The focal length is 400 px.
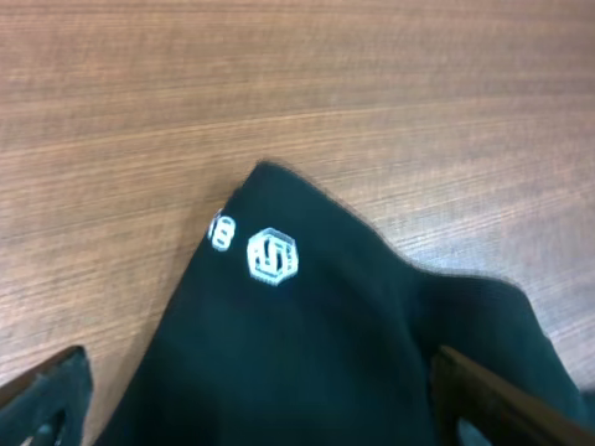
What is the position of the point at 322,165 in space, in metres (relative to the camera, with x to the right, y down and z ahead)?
(0.011, -0.027, 0.191)

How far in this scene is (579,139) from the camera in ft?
0.899

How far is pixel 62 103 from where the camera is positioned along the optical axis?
0.506 feet

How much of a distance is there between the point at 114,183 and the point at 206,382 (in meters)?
0.082

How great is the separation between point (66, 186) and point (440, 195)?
173 millimetres

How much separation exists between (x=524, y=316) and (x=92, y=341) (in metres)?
0.171

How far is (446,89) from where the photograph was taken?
24.5 centimetres

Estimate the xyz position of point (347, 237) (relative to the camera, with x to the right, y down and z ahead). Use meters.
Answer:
(0.020, 0.006, 0.167)

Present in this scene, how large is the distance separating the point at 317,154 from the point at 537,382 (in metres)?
0.129

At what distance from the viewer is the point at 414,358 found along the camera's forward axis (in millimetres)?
161

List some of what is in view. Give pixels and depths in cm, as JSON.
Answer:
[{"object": "fabric", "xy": [337, 359], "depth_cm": 14.9}, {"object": "round white logo", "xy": [273, 258], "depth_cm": 15.3}]

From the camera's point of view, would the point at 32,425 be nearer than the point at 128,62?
Yes

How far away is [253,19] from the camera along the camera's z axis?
20.9cm

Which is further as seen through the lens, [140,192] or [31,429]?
[140,192]

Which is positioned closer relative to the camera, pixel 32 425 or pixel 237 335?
pixel 32 425

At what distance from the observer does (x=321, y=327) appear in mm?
152

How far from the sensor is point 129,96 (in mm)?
166

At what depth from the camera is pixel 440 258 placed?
196 millimetres
